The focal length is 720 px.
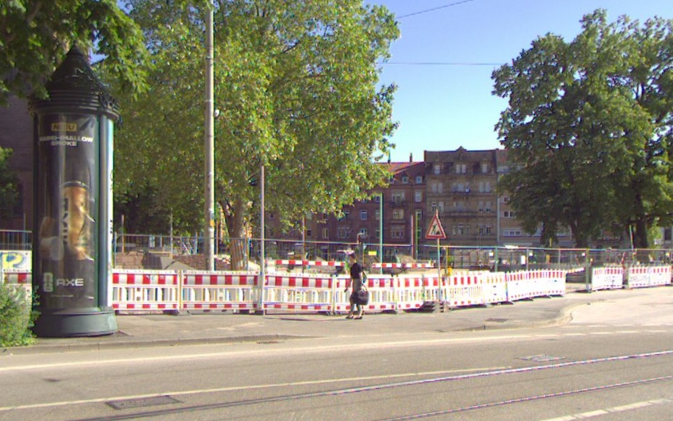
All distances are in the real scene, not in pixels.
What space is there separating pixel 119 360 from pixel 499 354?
5445 mm

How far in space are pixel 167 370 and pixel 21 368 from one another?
1.99 m

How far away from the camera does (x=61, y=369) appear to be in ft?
29.6

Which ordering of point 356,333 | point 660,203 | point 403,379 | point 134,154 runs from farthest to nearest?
point 660,203, point 134,154, point 356,333, point 403,379

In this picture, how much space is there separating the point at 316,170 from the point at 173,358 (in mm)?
26168

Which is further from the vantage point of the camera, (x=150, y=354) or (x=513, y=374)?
(x=150, y=354)

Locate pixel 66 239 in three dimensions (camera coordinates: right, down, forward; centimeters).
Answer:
(-490, 49, 1276)

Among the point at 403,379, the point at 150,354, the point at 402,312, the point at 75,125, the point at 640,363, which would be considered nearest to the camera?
the point at 403,379

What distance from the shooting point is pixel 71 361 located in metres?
9.79

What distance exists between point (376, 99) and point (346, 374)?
25.4m

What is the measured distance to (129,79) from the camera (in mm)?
13393

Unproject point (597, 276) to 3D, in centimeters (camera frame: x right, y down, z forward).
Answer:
(1283, 317, 3665)

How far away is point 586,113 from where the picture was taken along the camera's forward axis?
5625cm

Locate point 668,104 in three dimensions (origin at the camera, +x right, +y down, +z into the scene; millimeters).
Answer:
(26169, -7957, 60039)

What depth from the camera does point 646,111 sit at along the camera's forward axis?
6550 centimetres

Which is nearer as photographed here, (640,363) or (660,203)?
(640,363)

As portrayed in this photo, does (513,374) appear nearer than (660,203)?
Yes

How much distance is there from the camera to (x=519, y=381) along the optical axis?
8.41 m

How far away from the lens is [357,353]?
420 inches

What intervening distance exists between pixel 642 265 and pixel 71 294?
34.2m

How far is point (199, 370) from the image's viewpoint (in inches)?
350

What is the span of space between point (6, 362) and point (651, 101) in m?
61.3

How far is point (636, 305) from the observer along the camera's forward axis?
22272mm
